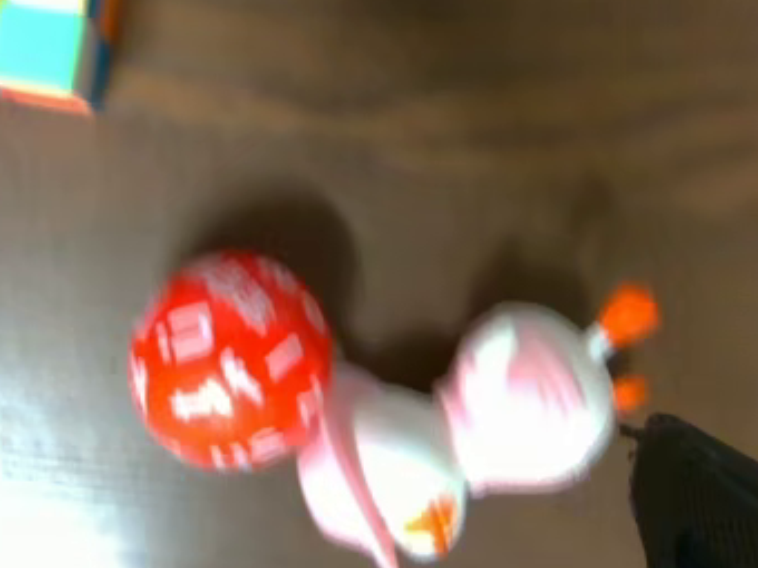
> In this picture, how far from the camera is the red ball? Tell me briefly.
Along the camera's viewing axis, the red ball is 0.198 m out.
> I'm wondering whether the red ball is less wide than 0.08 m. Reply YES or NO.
YES.
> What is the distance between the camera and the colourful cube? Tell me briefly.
The estimated depth of the colourful cube from the camera is 0.203 m.
